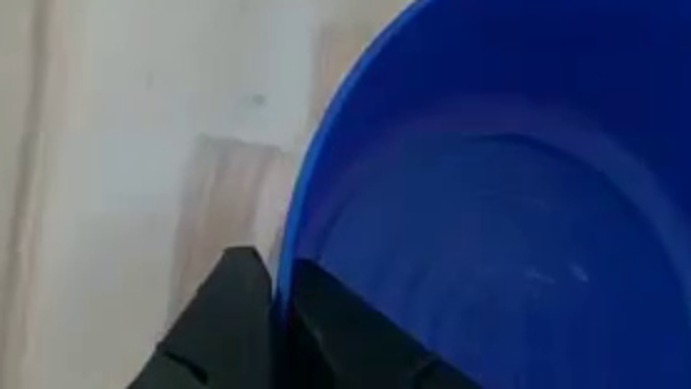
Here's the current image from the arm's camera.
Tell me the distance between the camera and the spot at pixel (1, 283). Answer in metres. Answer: 0.263
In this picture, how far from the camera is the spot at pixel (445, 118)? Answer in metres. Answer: 0.144
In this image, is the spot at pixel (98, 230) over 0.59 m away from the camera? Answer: No
